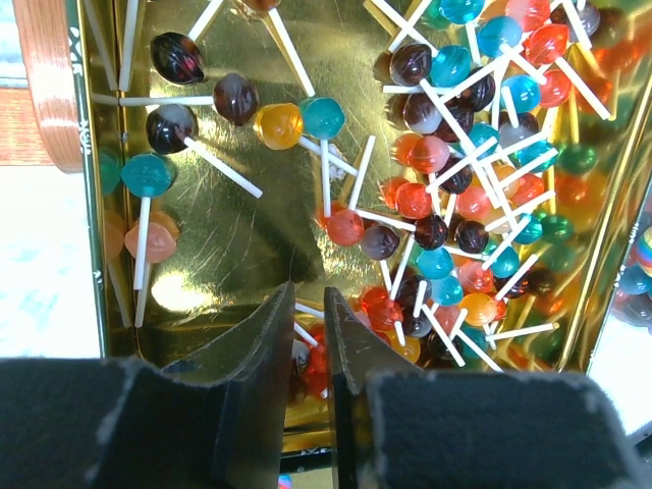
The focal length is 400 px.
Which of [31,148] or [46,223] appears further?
[46,223]

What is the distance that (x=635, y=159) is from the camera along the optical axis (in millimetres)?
138

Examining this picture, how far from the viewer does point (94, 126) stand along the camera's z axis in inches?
3.63

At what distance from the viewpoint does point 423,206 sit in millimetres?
150

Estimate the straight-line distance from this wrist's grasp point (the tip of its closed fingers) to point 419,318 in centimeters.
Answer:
5.1

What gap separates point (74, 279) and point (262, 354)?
0.10 m

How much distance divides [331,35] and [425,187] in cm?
6.3

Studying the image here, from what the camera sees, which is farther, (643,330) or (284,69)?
(643,330)

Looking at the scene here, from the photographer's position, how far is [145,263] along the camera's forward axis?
0.13 metres

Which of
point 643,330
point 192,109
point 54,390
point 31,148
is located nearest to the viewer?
point 54,390

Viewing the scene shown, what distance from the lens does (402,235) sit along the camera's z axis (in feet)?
0.53

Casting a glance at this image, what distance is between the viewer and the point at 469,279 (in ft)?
0.55

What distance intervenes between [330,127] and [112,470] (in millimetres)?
120

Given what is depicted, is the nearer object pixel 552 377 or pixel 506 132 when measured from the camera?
pixel 552 377

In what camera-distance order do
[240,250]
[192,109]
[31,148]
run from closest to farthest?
1. [31,148]
2. [192,109]
3. [240,250]

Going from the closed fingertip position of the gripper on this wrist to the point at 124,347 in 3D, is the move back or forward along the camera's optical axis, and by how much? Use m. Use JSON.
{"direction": "back", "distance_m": 0.026}

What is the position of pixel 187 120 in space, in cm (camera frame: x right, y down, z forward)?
(-4.2, -3.9, 12.1)

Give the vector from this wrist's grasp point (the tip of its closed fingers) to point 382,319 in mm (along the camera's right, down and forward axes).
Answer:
(30, 12, 15)

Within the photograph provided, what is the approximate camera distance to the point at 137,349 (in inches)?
5.41

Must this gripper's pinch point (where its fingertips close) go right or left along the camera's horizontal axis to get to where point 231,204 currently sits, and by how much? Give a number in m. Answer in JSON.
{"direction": "left", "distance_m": 0.026}

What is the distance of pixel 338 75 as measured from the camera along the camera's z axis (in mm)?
136

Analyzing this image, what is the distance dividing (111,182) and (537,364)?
177 millimetres

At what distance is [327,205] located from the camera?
14.8cm

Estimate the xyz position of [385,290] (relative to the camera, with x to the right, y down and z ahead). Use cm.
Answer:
(2.6, 1.8, 16.8)

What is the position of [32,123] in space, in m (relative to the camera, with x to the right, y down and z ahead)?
(-0.073, -0.031, 0.098)

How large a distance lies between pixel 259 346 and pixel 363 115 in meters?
0.09
